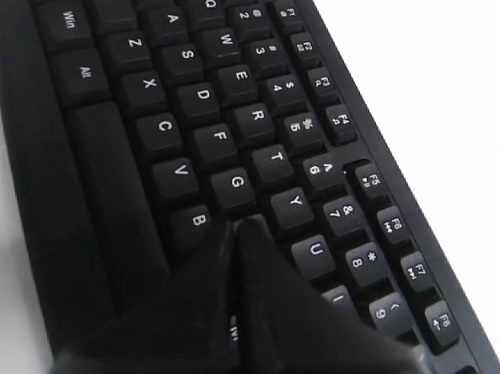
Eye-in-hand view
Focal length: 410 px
- How much farther forward along the gripper's axis is the keyboard located at (174, 99) than the fingertips?
- 2.3 inches
- how much do we translate the arm in the plane perpendicular to the gripper's axis to target the keyboard located at (174, 99)
- Left 0.9 inches, then up 1.5 inches
